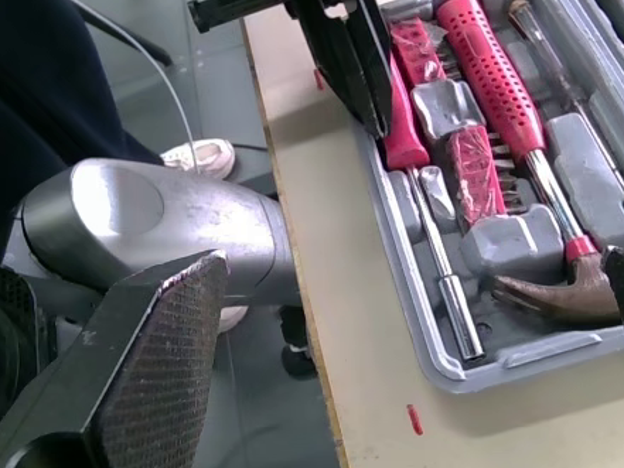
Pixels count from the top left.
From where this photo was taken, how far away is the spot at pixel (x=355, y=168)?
265 mm
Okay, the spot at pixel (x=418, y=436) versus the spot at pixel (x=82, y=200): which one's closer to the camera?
The spot at pixel (x=418, y=436)
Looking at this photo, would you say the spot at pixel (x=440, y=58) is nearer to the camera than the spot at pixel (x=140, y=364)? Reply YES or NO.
NO
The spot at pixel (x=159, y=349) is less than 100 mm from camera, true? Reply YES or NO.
YES
